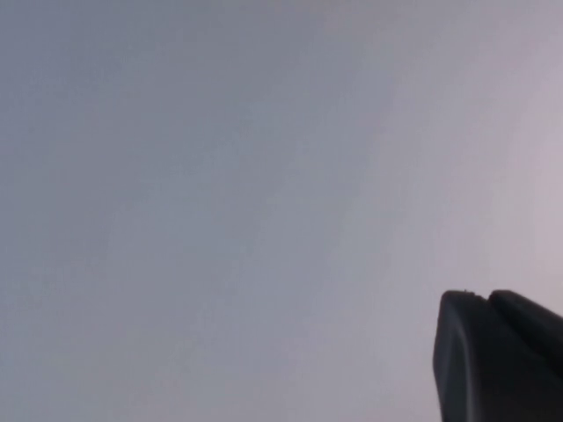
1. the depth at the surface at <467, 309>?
approximately 10.1 centimeters
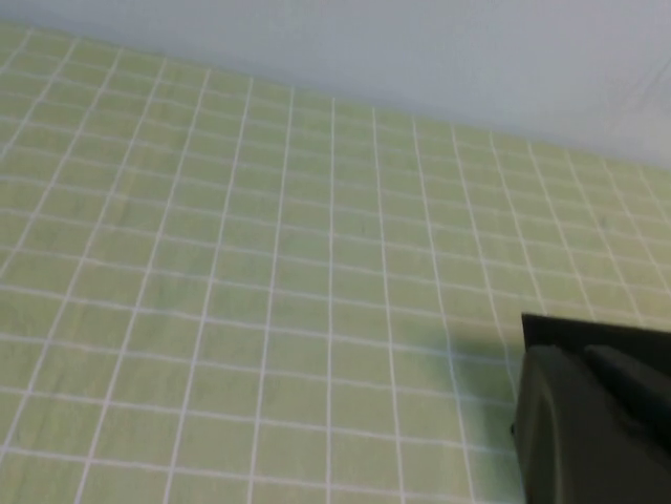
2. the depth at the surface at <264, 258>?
approximately 53.8 centimeters
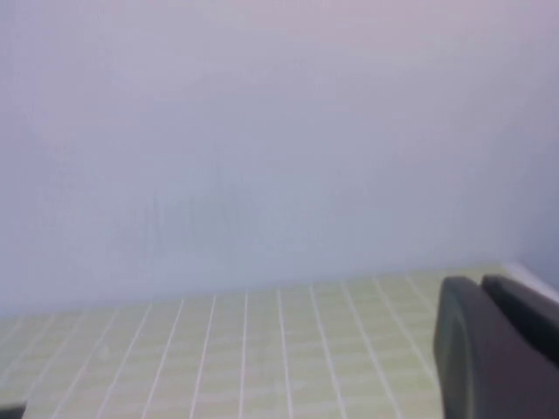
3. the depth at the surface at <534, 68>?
approximately 70.4 centimeters
